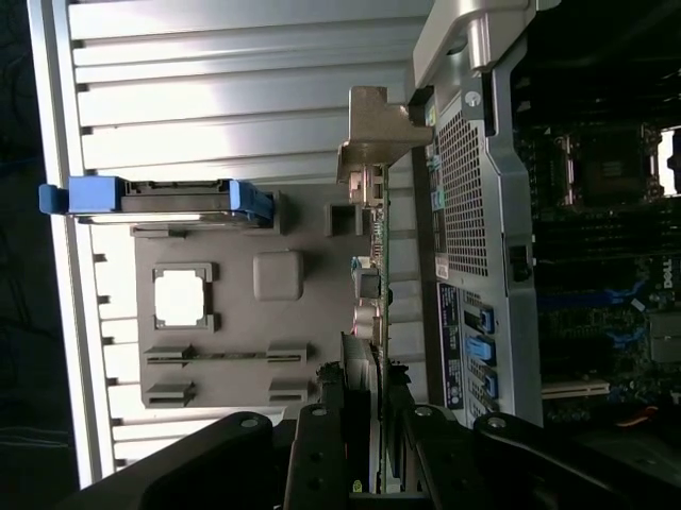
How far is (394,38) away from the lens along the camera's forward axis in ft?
1.266

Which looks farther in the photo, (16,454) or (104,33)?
(16,454)

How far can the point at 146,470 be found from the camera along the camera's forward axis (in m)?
0.082

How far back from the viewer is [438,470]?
82 millimetres

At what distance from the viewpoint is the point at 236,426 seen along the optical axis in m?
0.099

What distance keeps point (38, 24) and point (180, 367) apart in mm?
346

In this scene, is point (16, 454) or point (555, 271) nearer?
point (555, 271)

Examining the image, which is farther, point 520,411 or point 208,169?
point 208,169

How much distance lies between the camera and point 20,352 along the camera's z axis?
126.9 cm

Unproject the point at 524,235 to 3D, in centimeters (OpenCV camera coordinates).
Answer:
(10.1, -1.4, 22.8)

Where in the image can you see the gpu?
[379, 249]

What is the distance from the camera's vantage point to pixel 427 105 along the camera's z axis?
36.4 cm

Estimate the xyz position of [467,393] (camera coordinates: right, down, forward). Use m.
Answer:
(0.117, 0.121, 0.379)

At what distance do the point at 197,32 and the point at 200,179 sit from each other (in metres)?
0.136

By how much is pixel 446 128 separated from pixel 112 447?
423 mm

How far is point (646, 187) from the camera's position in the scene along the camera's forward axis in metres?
0.375

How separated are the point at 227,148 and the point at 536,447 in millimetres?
365

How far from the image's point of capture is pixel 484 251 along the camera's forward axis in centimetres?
25.9
